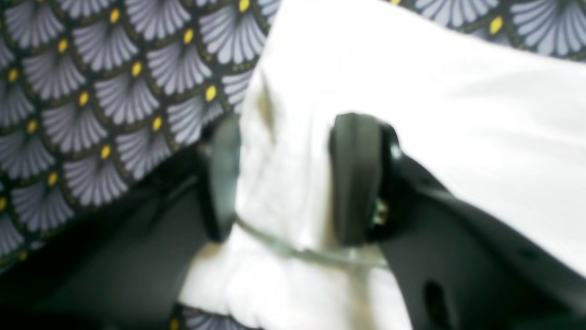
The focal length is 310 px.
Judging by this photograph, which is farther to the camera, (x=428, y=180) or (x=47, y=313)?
(x=428, y=180)

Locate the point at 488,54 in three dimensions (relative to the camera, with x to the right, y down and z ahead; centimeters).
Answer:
(7.5, -4.3, 11.8)

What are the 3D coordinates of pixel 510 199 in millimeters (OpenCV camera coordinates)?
(83, 13, 120)

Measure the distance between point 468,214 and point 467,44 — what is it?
8.3 centimetres

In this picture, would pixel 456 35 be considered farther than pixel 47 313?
Yes

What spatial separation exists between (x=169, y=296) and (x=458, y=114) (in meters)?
0.12

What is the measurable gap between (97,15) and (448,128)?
165mm

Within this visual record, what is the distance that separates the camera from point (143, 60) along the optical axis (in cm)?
13.9

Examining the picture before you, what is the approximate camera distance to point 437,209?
0.07 meters

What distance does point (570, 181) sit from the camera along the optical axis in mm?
117

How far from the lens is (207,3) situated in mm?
134

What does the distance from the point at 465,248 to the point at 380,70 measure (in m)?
0.07

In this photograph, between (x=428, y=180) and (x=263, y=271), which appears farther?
(x=263, y=271)

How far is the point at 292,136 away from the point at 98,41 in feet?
0.35

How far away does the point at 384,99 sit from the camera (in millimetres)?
115

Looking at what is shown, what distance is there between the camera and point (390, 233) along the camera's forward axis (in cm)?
8.9

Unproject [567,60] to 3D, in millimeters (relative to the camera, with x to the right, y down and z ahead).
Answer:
(104, -39, 115)

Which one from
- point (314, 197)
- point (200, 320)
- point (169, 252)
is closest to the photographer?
point (169, 252)

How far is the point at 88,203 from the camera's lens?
144 mm

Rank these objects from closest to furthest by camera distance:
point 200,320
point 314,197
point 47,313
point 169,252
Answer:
point 47,313
point 169,252
point 314,197
point 200,320

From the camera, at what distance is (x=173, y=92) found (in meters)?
0.14

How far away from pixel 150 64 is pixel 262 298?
0.366 ft

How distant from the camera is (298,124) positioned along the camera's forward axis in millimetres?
111
